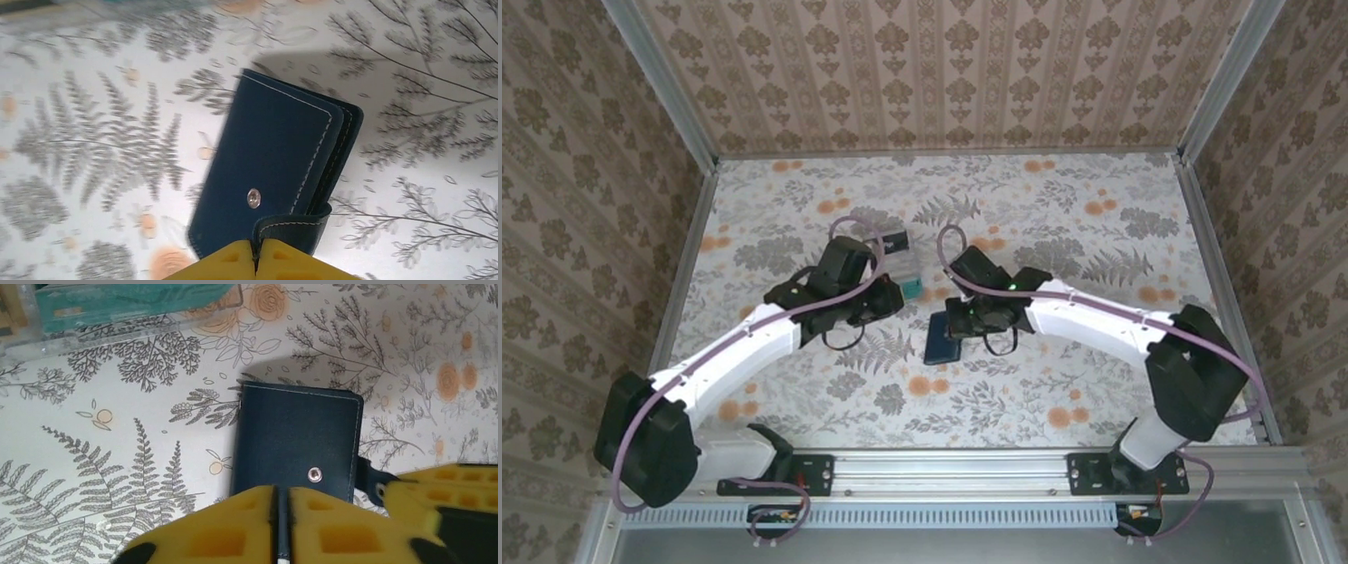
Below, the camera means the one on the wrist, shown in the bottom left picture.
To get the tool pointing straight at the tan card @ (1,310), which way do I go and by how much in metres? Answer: 0.118 metres left / 0.032 metres up
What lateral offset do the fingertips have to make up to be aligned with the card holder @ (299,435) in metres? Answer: 0.012 metres right
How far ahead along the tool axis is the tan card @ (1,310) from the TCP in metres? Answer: 0.074 metres
